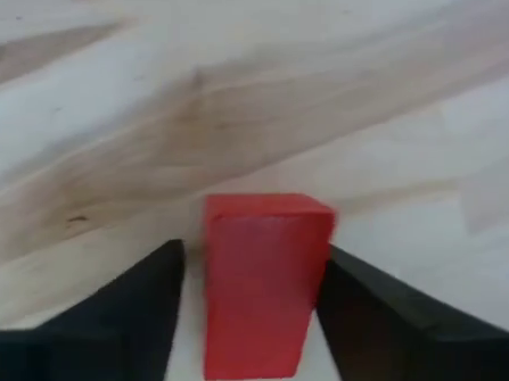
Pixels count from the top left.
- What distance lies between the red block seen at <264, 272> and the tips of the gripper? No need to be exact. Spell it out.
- two centimetres
